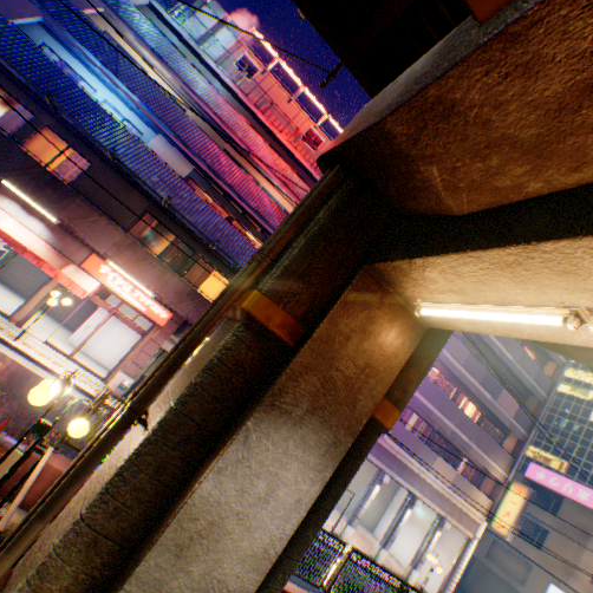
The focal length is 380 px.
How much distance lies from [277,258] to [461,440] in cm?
2229

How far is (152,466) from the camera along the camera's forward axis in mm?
4965

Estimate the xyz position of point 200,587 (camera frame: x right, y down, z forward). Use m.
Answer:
(-1.15, 3.55, 4.78)

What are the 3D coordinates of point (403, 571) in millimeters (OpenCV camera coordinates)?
(6571, 16694, 22711)

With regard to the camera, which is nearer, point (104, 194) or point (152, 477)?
point (152, 477)

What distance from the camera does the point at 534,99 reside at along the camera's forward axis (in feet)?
8.86

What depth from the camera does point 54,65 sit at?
15959mm

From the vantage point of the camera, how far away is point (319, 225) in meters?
5.78

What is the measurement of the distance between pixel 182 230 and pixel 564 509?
35.7 m

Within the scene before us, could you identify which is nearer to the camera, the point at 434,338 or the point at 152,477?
the point at 152,477

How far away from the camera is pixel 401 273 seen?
16.6ft

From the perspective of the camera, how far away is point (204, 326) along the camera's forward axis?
216 inches

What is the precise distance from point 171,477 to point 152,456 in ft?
1.22

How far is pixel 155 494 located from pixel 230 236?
1421 cm

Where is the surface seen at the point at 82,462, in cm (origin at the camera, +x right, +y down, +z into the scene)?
(-266, 208, 503)

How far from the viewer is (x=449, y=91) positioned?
10.2 ft

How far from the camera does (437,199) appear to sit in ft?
14.4

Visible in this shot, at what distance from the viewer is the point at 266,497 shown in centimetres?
506

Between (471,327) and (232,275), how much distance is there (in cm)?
1490

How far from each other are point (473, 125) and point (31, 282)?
77.8 feet

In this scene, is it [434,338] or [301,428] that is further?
[434,338]

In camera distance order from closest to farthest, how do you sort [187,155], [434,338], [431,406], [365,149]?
[365,149]
[434,338]
[187,155]
[431,406]

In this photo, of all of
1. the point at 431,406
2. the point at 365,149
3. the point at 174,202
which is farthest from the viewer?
the point at 431,406
